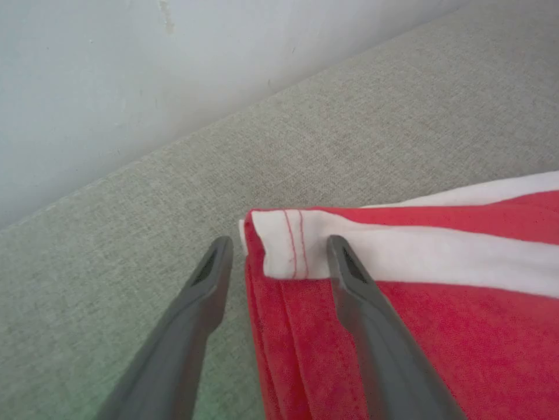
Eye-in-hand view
Q: Locate a pale wall with one point. Don't guess: give "absent" if it isn't shown.
A: (65, 88)
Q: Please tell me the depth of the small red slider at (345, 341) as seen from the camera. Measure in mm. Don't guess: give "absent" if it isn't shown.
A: absent
